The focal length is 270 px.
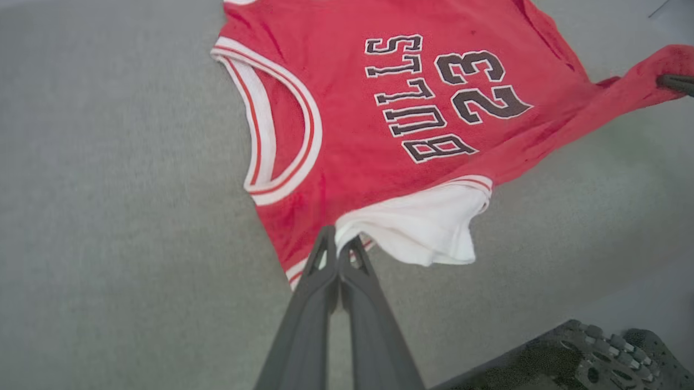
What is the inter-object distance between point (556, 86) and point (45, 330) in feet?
1.73

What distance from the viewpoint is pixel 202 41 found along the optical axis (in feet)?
0.88

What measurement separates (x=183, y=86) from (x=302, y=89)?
11.2 centimetres

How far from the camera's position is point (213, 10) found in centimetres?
28.7

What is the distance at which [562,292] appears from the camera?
0.821ft

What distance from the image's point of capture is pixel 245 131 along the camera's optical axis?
24.0 cm

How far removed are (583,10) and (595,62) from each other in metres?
0.12

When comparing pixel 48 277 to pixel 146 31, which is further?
pixel 146 31

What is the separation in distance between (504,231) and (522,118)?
0.12 metres

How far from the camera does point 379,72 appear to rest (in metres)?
0.27

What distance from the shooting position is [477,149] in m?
0.26

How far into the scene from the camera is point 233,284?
208mm

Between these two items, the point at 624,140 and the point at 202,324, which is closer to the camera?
the point at 202,324

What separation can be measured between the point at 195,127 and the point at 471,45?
0.31 meters

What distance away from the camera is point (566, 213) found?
0.895ft

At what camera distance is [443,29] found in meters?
0.31

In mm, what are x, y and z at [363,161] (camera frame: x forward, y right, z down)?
(243, 14, -30)

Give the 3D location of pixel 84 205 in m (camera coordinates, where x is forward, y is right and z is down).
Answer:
(0.207, -0.211, 0.009)

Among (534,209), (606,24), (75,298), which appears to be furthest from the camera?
(606,24)

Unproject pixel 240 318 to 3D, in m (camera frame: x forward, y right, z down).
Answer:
(0.205, -0.080, 0.093)

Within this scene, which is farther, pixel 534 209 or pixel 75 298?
pixel 534 209

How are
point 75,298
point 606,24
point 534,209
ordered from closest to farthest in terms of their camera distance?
1. point 75,298
2. point 534,209
3. point 606,24

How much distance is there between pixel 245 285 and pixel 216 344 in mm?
45
